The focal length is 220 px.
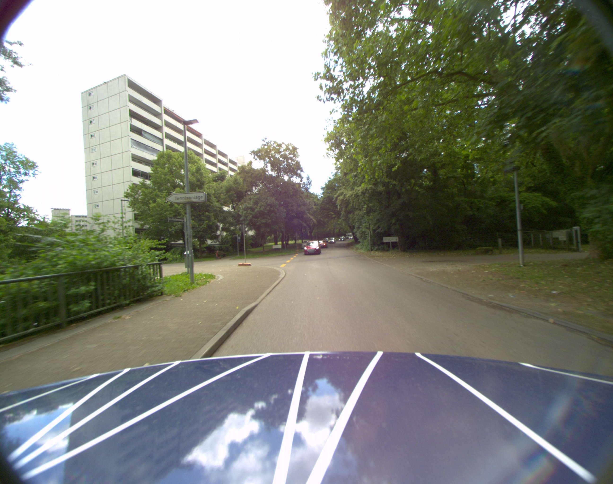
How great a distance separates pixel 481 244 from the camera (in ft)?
58.1

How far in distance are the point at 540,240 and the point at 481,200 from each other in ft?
16.4

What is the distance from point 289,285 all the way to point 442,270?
692 cm

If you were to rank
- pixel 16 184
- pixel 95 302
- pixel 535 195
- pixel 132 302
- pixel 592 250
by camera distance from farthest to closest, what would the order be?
pixel 16 184 > pixel 535 195 > pixel 592 250 > pixel 132 302 > pixel 95 302

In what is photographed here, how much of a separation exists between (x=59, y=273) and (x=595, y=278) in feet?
44.6

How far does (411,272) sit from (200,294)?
889cm

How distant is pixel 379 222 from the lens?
73.3ft

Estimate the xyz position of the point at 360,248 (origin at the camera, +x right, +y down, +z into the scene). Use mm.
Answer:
(7192, 528, 29631)

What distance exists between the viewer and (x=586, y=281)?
235 inches

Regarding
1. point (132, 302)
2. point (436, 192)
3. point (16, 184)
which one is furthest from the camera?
point (16, 184)

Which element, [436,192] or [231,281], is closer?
[231,281]

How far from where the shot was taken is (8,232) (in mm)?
25290

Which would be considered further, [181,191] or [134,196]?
[134,196]

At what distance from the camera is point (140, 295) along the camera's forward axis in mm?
5661

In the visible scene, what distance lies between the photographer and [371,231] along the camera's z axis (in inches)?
883

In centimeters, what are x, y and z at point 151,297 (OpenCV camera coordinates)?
(-421, 143, 580)

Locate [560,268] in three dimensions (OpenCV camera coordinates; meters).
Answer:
(8.84, 0.83, 7.54)

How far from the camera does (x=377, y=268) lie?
38.3ft

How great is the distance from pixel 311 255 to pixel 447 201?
1311 cm

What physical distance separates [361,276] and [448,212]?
13.1m

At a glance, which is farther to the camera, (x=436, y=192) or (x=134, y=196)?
(x=134, y=196)

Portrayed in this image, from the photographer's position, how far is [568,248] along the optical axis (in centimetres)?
1351

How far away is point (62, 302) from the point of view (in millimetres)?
3977
